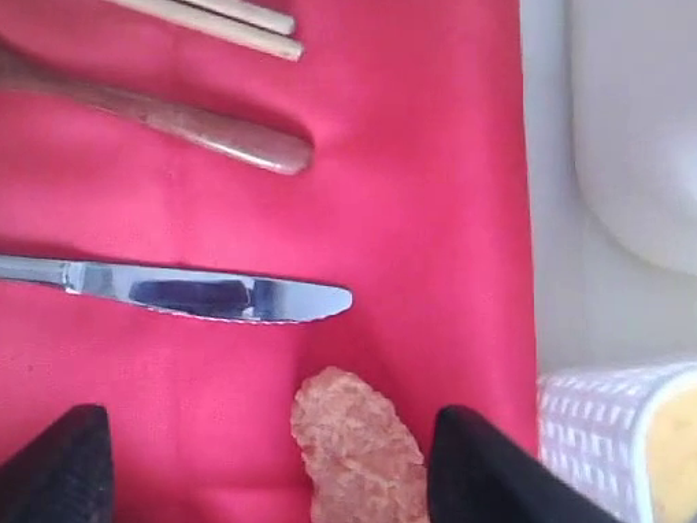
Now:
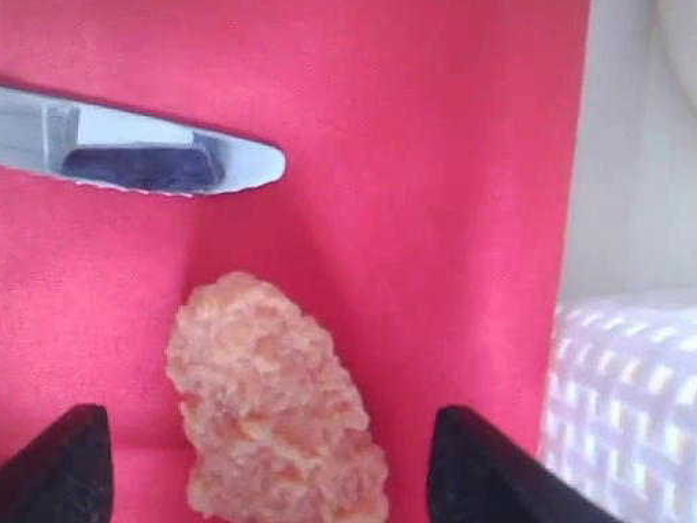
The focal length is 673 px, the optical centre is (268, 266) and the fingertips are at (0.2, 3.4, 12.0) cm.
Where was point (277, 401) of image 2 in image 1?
[364, 445]
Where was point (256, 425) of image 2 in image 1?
[352, 461]
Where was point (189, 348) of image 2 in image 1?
[306, 416]
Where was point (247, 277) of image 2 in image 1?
[337, 370]
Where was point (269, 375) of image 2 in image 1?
[357, 429]
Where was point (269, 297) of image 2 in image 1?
[351, 381]
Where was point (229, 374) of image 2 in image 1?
[332, 430]
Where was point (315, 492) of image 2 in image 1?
[394, 503]
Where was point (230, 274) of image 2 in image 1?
[327, 368]
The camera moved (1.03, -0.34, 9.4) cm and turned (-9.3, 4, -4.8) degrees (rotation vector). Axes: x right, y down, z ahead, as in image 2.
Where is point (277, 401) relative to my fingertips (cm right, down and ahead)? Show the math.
Same point in image 1: (364, 445)
Lens distortion: small
Without the rotation = (364, 445) rotated by (9.3, -4, 4.8) degrees = (304, 336)
Shift in y = 336 - 401 = -65 px
Pixels from centre = 336 - 266 = 70 px
Depth = (focal length · move down - pixels from centre · move ahead) / shift = (673 · (-0.34) - 70 · 9.4) / (-65) = (-228.82 - 658) / (-65) = -886.82 / (-65) = 13.6 cm
Right of the camera = (x - centre x) · depth / focal length = (277 - 268) · 13.6 / 673 = 0.2 cm
Down from the camera = (y - centre y) · depth / focal length = (401 - 266) · 13.6 / 673 = 2.7 cm
Offset = (right, down, depth) - fingertips = (0.2, 2.7, 13.6) - (0.2, 3.4, 12.0) = (0.0, -0.7, 1.6) cm
Between the fingers? no
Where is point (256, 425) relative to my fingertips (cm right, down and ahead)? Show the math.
Same point in image 1: (352, 461)
Lens distortion: small
Without the rotation = (352, 461) rotated by (9.3, -4, 4.8) degrees = (291, 350)
Shift in y = 350 - 425 = -75 px
Pixels from centre = 350 - 266 = 84 px
Depth = (focal length · move down - pixels from centre · move ahead) / shift = (673 · (-0.34) - 84 · 9.4) / (-75) = (-228.82 - 789.6) / (-75) = -1018.42 / (-75) = 13.6 cm
Right of the camera = (x - centre x) · depth / focal length = (256 - 268) · 13.6 / 673 = -0.2 cm
Down from the camera = (y - centre y) · depth / focal length = (425 - 266) · 13.6 / 673 = 3.2 cm
Offset = (right, down, depth) - fingertips = (-0.2, 3.2, 13.6) - (0.2, 3.4, 12.0) = (-0.4, -0.2, 1.6) cm
Between the fingers? no
